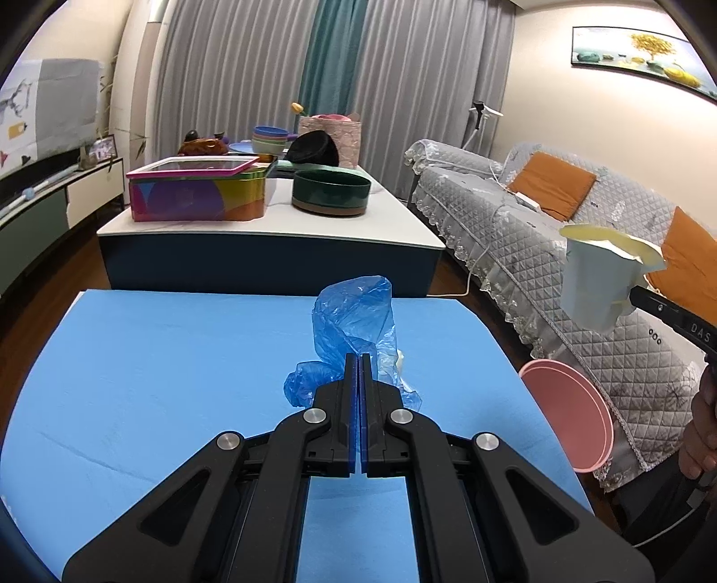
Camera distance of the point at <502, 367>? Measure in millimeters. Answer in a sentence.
Seen from the camera, the point at <502, 367> lies at a depth of 363 millimeters.
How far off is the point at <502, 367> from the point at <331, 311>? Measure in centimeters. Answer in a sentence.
As the crow flies, the point at <331, 311> to the point at <502, 367> is 33 centimeters.
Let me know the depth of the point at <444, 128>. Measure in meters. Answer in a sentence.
Looking through the camera, the point at <444, 128> is about 2.01 meters away.
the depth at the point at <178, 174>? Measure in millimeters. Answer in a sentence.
From where the picture was taken, the point at <178, 174> is about 306 millimeters away.
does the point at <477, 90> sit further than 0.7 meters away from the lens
yep
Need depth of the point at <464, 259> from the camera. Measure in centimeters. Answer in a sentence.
In this image, the depth of the point at <464, 259> is roughly 119 centimeters.
